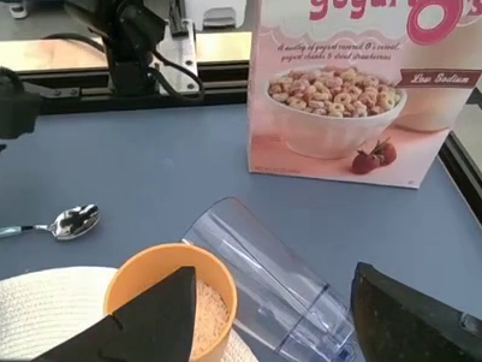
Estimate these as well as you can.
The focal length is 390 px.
At which pixel can you see an orange cup, and how far away, in millimetres? x=210, y=314, 259 millimetres
